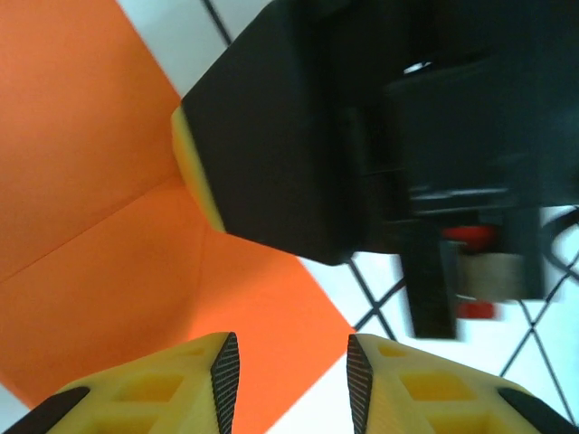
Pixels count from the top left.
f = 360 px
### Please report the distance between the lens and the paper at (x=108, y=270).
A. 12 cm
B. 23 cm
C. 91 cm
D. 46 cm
A

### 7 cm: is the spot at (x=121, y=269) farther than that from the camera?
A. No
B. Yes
B

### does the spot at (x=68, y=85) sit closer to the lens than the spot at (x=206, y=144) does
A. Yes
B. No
B

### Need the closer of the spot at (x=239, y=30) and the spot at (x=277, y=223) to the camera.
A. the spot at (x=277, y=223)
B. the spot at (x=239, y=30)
A

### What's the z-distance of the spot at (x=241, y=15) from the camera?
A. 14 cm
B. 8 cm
A

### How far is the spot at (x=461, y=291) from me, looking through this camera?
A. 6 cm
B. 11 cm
A

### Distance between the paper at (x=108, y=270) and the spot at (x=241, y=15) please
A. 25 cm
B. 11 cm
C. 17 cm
B

